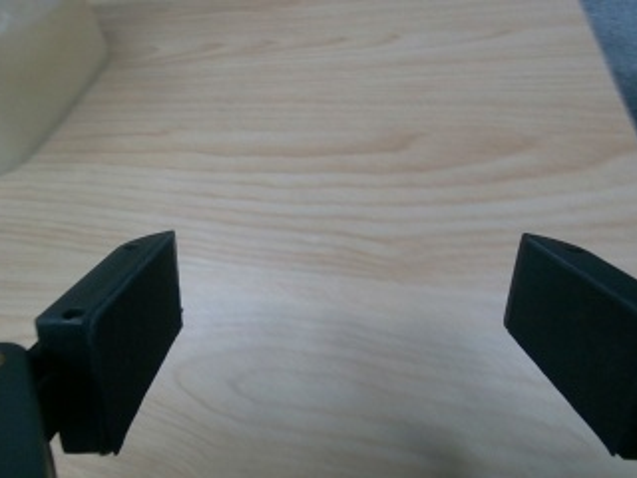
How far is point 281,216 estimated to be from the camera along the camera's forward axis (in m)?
0.185

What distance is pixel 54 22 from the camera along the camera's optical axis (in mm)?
242

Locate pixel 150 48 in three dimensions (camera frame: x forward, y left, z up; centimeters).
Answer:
(30.2, 12.0, 13.6)

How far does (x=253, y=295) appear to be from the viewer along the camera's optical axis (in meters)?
0.162

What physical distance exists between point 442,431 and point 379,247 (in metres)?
0.069

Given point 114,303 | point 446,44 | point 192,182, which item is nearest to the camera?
point 114,303

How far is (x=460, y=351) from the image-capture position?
0.140 meters

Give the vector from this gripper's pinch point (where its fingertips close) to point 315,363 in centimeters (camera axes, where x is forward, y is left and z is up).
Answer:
(3.0, 0.5, -3.5)

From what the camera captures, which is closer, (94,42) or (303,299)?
(303,299)

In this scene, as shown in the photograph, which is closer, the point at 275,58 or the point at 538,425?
the point at 538,425

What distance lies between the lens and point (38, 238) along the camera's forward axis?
0.195 meters

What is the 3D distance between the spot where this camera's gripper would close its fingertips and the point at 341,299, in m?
0.047

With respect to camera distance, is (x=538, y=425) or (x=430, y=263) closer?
(x=538, y=425)

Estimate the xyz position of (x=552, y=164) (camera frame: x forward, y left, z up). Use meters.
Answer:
(0.187, -0.099, 0.032)

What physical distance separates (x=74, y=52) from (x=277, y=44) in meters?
0.128

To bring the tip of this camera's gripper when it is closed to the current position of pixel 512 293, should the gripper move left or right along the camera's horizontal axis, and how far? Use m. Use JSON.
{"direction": "right", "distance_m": 0.040}

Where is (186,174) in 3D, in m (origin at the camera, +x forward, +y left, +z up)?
(0.211, 0.066, 0.032)

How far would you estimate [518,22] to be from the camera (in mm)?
262

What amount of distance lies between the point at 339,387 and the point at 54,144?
0.216 m

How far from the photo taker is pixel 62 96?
258 mm

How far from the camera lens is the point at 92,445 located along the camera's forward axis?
0.221 feet

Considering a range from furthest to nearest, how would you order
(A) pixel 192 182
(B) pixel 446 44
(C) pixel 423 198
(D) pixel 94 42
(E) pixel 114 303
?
(D) pixel 94 42, (B) pixel 446 44, (A) pixel 192 182, (C) pixel 423 198, (E) pixel 114 303

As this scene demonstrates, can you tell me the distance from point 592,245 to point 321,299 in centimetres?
10.0

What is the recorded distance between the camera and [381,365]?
140 millimetres

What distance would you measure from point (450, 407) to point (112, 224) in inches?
6.29

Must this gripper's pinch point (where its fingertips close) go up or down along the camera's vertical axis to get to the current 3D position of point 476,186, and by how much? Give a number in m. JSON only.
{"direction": "up", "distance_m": 0.028}

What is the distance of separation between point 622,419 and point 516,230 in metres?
0.106
